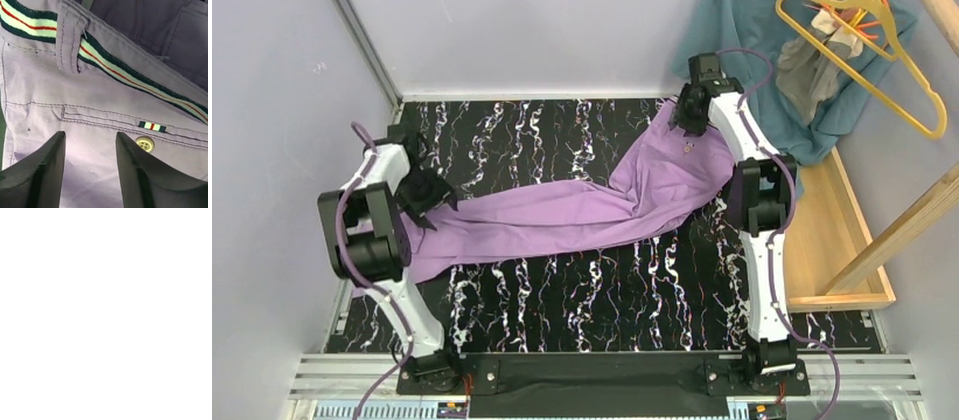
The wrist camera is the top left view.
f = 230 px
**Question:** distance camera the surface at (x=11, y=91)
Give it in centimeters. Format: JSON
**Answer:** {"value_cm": 16.9}

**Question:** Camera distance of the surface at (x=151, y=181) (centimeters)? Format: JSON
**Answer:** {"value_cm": 7.2}

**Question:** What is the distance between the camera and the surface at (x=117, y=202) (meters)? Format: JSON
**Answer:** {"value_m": 0.189}

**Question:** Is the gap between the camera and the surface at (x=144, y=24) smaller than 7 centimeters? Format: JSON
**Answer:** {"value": false}

